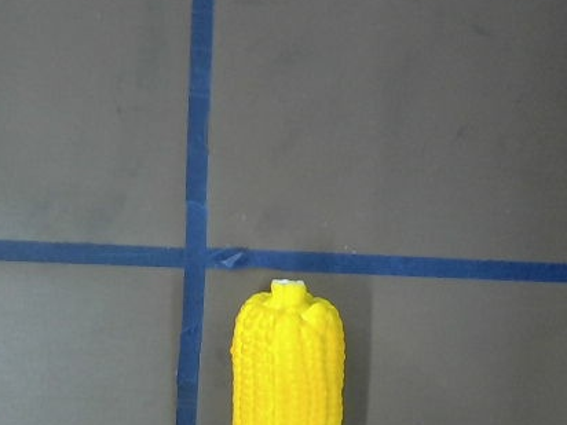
Is the spot at (236, 83) out past 15 in from the camera?
No.
How much distance separates the camera from the spot at (467, 235) in inches? Digits only.
12.2
What is the depth value of the spot at (0, 257) in inches? Digits only.
11.5
Estimate the camera's range to the spot at (364, 213). (Unit: inches) Digits only.
12.0
So how far away from us is the spot at (538, 8) in this picture in inches? Digits only.
11.9
